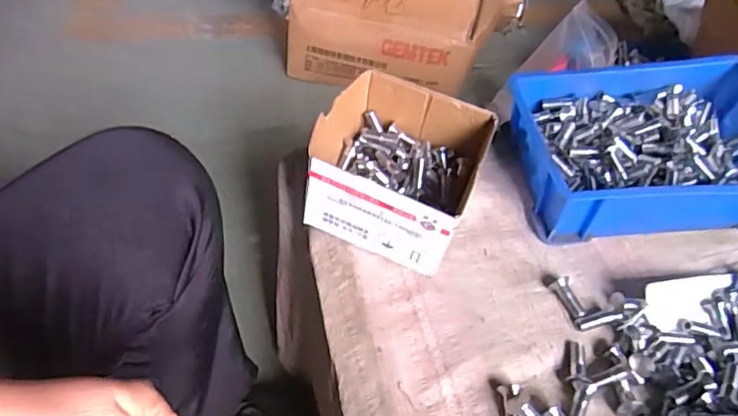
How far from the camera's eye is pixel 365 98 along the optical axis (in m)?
0.572

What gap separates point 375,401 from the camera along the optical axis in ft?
1.397

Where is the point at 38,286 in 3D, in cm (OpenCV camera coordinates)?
(-21.3, 5.1, 36.6)

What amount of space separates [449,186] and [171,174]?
255mm

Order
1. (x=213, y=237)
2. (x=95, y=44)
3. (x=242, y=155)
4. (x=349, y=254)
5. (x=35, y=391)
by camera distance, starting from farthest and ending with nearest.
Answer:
(x=95, y=44), (x=242, y=155), (x=349, y=254), (x=213, y=237), (x=35, y=391)

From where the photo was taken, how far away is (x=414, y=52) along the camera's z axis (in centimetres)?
107.4

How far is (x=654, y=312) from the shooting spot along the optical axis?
487 millimetres

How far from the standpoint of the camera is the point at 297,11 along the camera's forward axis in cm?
106.4

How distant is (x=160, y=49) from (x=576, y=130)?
0.885 m

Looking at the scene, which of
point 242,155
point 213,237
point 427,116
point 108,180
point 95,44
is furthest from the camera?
point 95,44

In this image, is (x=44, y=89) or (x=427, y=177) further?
(x=44, y=89)

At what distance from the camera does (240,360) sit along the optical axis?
0.555m

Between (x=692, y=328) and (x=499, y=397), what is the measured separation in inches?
7.40

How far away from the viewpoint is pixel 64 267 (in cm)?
36.9

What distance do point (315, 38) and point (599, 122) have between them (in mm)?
640

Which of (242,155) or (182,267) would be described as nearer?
(182,267)

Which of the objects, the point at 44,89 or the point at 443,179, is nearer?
the point at 443,179

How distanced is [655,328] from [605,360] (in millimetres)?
57

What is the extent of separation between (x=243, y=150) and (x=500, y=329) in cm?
66.1

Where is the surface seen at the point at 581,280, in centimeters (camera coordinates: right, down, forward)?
(19.2, 6.6, 52.1)

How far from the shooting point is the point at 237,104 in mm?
1093

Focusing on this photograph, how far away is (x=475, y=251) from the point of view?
1.738 feet

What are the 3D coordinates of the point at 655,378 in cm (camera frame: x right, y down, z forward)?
(22.8, 13.6, 46.1)
